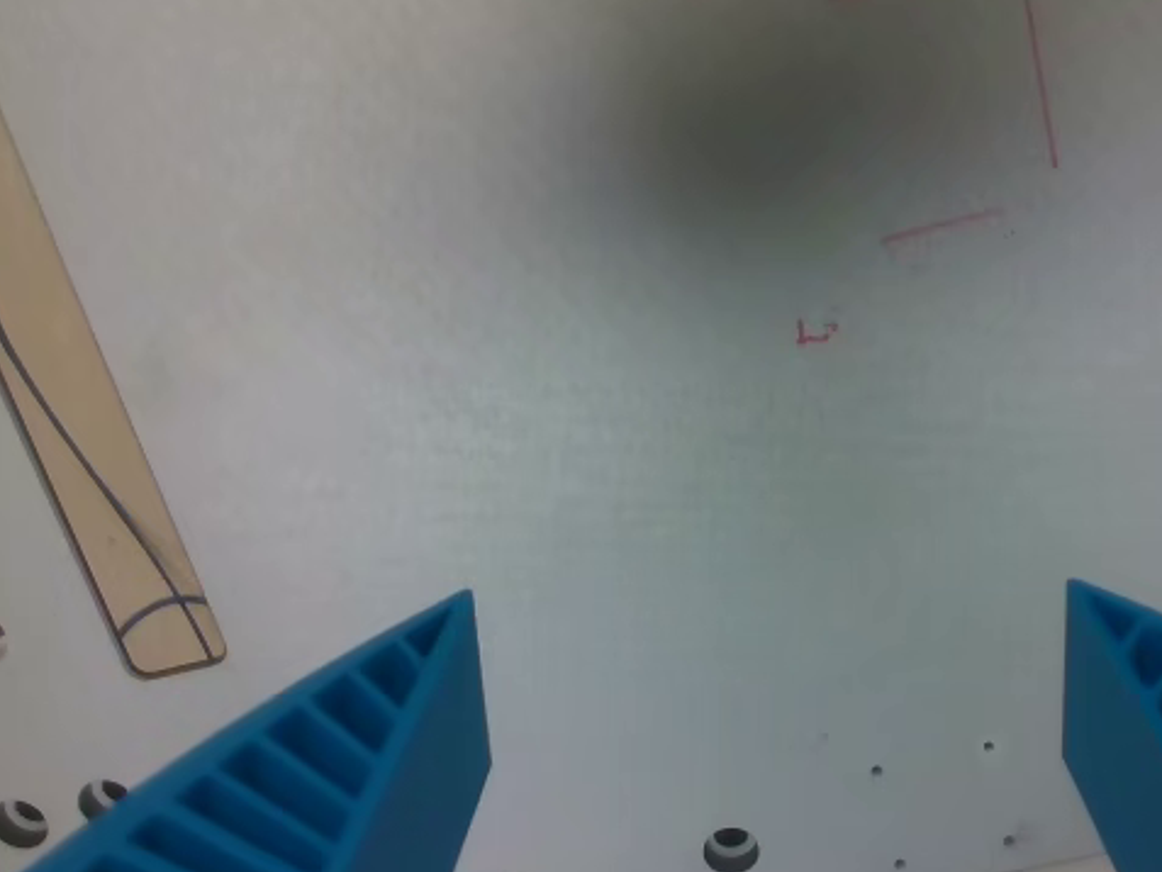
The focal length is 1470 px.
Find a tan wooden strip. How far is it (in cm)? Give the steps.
Position in the image: (69, 405)
Edge pixels: (10, 404), (106, 363)
Span in pixels = sqrt((106 - 10)^2 + (404 - 363)^2) = 104 px
Real span: about 2.9 cm
Distance from the camera = focal length * real span / span in pixels = 1470 * 2.9 / 104 = 41.0 cm
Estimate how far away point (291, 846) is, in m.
0.110
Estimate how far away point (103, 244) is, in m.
0.376
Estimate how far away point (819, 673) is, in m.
0.421
